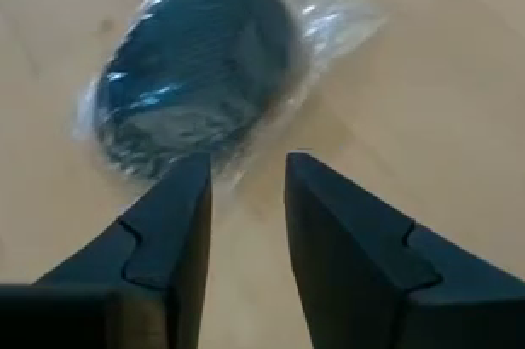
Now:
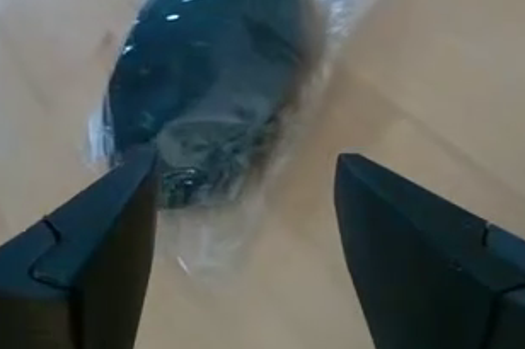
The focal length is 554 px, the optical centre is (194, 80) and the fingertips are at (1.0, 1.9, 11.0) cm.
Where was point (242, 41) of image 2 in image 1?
[238, 54]
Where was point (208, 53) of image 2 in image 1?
[208, 58]
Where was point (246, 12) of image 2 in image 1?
[244, 32]
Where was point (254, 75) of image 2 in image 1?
[244, 84]
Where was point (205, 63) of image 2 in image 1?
[204, 66]
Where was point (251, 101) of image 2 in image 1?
[238, 105]
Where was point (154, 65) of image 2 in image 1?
[158, 57]
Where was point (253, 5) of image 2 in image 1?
[251, 28]
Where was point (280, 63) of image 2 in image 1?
[267, 79]
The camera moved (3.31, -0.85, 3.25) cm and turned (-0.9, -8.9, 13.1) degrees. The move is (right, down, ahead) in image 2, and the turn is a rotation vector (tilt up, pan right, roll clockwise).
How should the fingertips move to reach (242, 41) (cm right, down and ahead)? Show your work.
Match in image 1: (238, 54)
Lens distortion: small
Corrected for the turn = (238, 54) rotated by (0.9, 8.9, -13.1) degrees = (317, 25)
Shift in x = 317 - 242 = 75 px
Pixels from centre = 317 - 194 = 123 px
Depth = (focal length * move right - pixels from centre * move ahead) / shift = (554 * 3.31 - 123 * 3.25) / 75 = (1833.74 - 399.75) / 75 = 1433.99 / 75 = 19.1 cm
Right of the camera = (x - centre x) * depth / focal length = (242 - 194) * 19.1 / 554 = 1.7 cm
Down from the camera = (y - centre y) * depth / focal length = (41 - 80) * 19.1 / 554 = -1.3 cm
From the fingertips = (right, down, depth) - fingertips = (1.7, -1.3, 19.1) - (1.0, 1.9, 11.0) = (0.7, -3.2, 8.1) cm
Is that point where the fingertips would close? no
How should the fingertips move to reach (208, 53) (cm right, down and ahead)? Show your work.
Match in image 1: (208, 58)
Lens distortion: small
Corrected for the turn = (208, 58) rotated by (0.9, 8.9, -13.1) degrees = (288, 36)
Shift in x = 288 - 208 = 80 px
Pixels from centre = 288 - 194 = 94 px
Depth = (focal length * move right - pixels from centre * move ahead) / shift = (554 * 3.31 - 94 * 3.25) / 80 = (1833.74 - 305.5) / 80 = 1528.24 / 80 = 19.1 cm
Right of the camera = (x - centre x) * depth / focal length = (208 - 194) * 19.1 / 554 = 0.5 cm
Down from the camera = (y - centre y) * depth / focal length = (53 - 80) * 19.1 / 554 = -0.9 cm
From the fingertips = (right, down, depth) - fingertips = (0.5, -0.9, 19.1) - (1.0, 1.9, 11.0) = (-0.5, -2.8, 8.1) cm
Is that point where the fingertips would close? no
